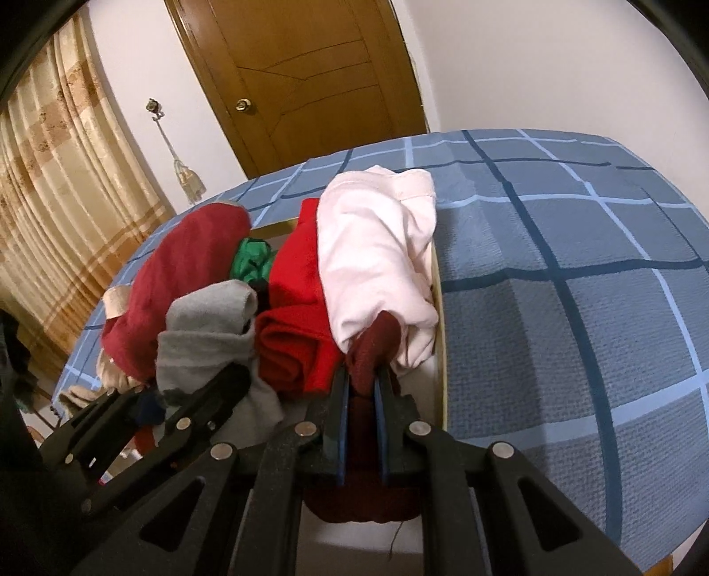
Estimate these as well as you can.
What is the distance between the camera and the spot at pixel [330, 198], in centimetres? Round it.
16 cm.
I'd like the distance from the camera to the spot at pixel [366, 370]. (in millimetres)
106 mm.
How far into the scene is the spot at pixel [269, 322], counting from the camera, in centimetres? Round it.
12 cm.
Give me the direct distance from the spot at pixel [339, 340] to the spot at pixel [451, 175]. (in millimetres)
261 mm.
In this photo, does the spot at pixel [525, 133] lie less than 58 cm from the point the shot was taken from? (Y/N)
Y.
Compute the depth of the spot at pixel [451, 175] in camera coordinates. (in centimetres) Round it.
28 cm.
